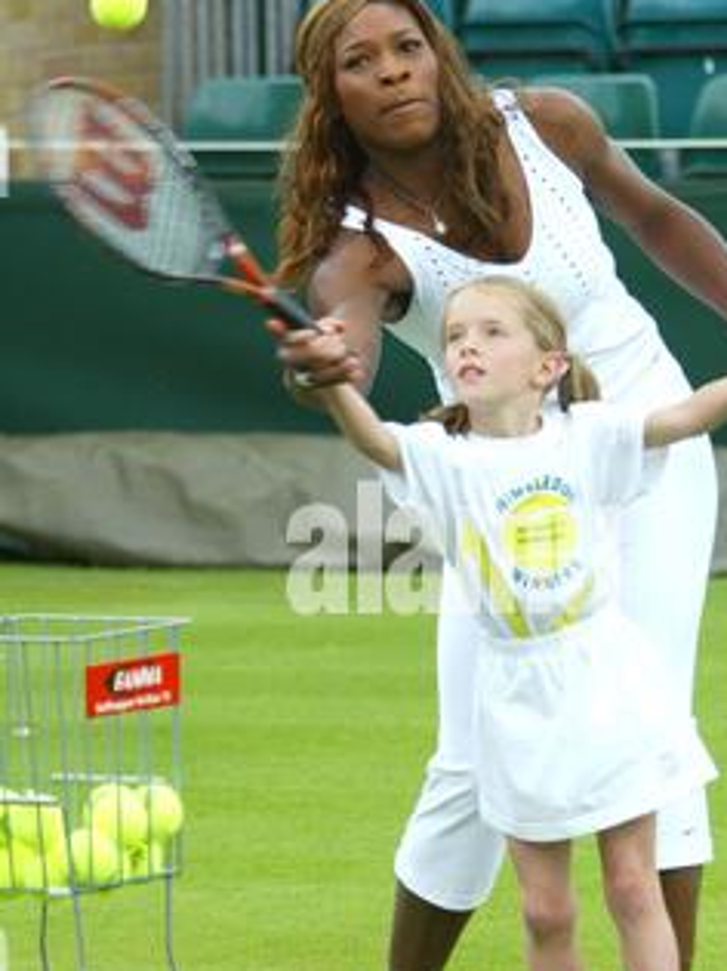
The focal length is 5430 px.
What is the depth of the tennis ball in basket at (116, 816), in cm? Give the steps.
Opposite edges: (122, 784), (122, 847)
True size ≈ 8.9 cm
Size in the image = 847 - 784 = 63 px
Distance = focal length × true size / size in the image = 5430 × 8.9 / 63 = 767.1 cm
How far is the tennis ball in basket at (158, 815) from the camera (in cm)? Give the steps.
Opposite edges: (153, 781), (169, 841)
True size ≈ 8.7 cm
Size in the image = √((169 - 153)² + (841 - 781)²) = 62 px
Distance = focal length × true size / size in the image = 5430 × 8.7 / 62 = 762.0 cm
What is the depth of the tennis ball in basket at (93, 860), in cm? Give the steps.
Opposite edges: (96, 829), (97, 886)
True size ≈ 7.9 cm
Size in the image = √((97 - 96)² + (886 - 829)²) = 57 px
Distance = focal length × true size / size in the image = 5430 × 7.9 / 57 = 752.6 cm
